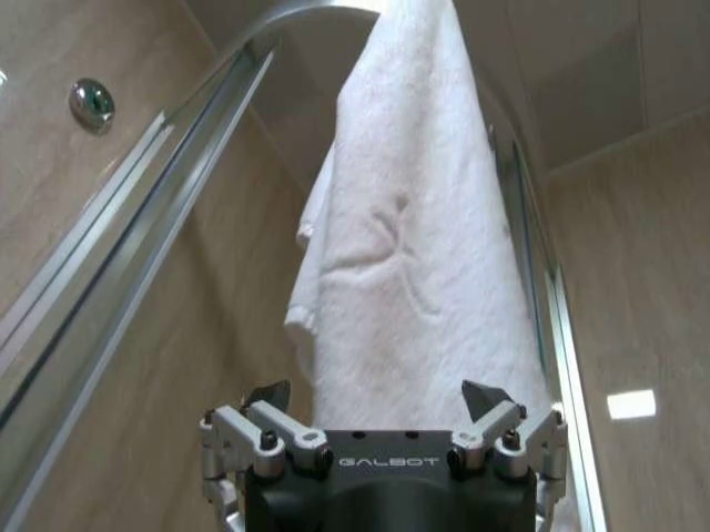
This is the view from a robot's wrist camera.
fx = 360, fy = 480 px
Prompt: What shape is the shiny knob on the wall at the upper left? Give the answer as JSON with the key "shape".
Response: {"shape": "round"}

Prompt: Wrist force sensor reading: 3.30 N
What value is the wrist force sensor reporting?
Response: The wrist force sensor reports 3.30 N.

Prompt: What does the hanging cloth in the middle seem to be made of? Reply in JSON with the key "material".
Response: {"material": "terry fabric"}

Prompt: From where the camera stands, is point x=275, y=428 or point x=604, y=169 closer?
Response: point x=275, y=428

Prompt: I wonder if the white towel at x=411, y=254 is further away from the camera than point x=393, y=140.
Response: No.

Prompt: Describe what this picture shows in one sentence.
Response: A white towel hangs over a curved metal rail in front of beige walls, with a robot gripper marked GALBOT at the bottom of the view.

